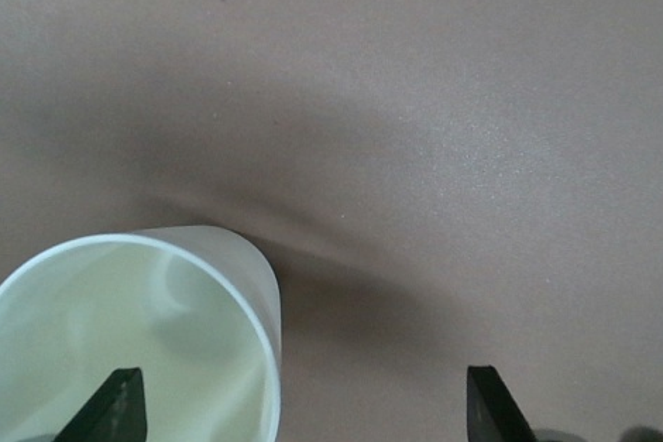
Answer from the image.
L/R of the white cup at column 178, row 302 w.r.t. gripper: left
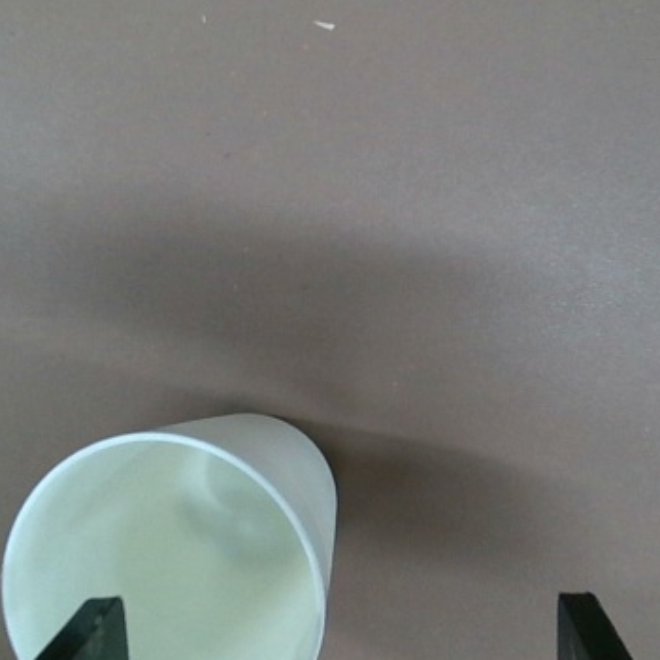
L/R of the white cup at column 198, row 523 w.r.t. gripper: left
